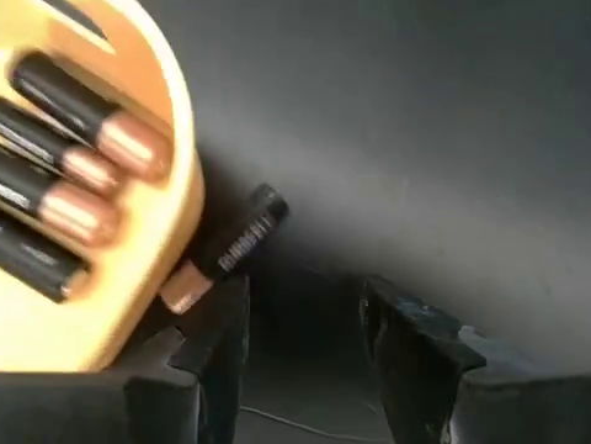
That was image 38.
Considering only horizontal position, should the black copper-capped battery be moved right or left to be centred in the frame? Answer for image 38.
Right.
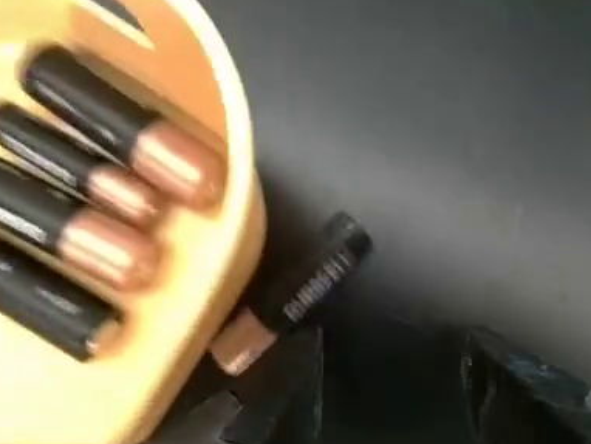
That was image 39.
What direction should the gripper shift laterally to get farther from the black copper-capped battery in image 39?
Right.
